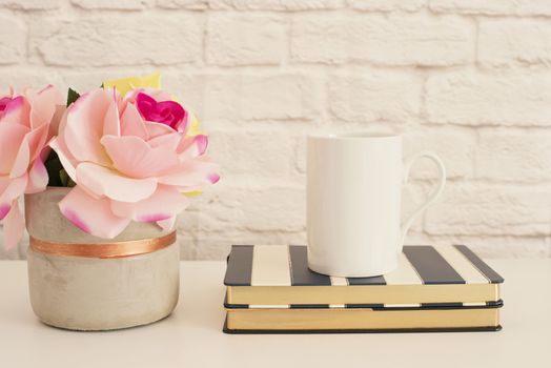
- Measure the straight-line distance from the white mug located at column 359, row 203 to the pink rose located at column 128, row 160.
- 7.0 inches
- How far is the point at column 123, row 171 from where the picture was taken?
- 29.1 inches
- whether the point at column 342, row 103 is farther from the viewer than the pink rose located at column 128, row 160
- yes
